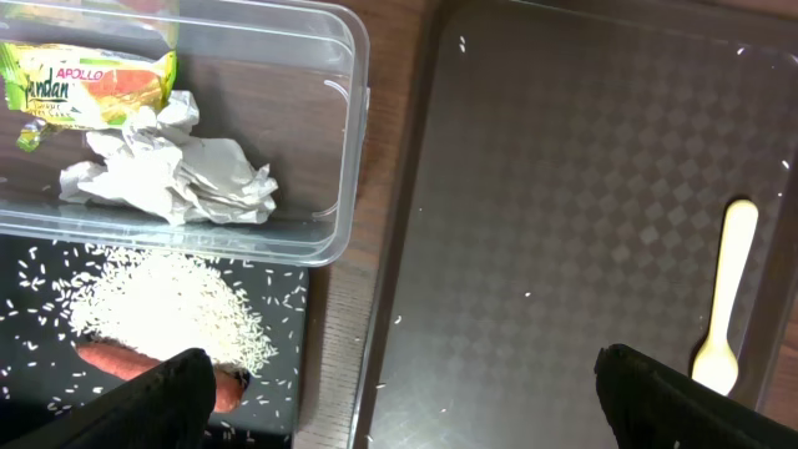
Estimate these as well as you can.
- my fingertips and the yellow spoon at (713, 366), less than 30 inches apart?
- Yes.
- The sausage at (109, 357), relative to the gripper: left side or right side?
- Left.
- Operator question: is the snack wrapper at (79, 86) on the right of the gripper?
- No.
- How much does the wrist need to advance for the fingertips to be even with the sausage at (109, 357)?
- 6.4 inches.
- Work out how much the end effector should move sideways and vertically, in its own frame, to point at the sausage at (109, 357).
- 8.9 inches to the left / 6.1 inches down.
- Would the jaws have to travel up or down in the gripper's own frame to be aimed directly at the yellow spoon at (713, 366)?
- Down.
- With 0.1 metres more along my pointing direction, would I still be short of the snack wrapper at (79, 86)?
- Yes.
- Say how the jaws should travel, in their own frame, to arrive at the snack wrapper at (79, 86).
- 8.8 inches to the left / 1.4 inches up / 8.6 inches forward.
